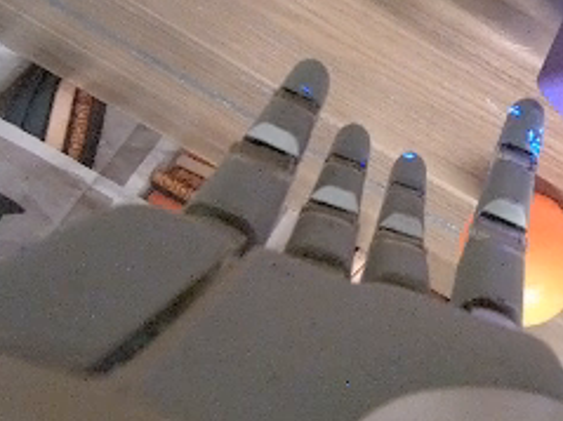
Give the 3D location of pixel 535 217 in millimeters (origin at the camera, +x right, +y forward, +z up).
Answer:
(137, 268, -6)

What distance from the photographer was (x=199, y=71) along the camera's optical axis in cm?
46.2

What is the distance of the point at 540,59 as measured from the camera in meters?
0.195

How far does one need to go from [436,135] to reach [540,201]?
0.074 m

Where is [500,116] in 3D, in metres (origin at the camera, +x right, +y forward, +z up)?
(0.109, 0.250, 0.044)

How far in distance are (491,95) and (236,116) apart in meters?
0.301

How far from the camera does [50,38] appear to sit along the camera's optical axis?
64.0cm

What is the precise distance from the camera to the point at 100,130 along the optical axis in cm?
79.3

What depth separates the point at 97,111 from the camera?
795 millimetres

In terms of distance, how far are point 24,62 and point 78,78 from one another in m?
0.127

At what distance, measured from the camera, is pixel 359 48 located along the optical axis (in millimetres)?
280

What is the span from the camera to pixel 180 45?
0.438m

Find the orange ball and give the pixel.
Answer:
(533, 255)

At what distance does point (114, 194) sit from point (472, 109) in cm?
59.0

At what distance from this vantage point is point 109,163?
78.5cm
